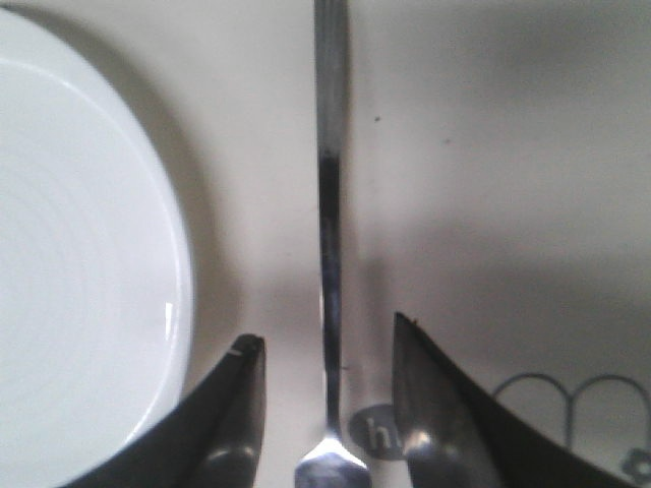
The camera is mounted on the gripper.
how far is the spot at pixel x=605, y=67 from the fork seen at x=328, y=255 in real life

9.5 centimeters.

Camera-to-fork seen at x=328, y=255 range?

15.7 centimeters.

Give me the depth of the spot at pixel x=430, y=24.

14.7 centimeters.

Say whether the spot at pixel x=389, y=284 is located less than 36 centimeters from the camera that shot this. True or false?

True.

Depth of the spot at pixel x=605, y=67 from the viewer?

14.0 centimeters.

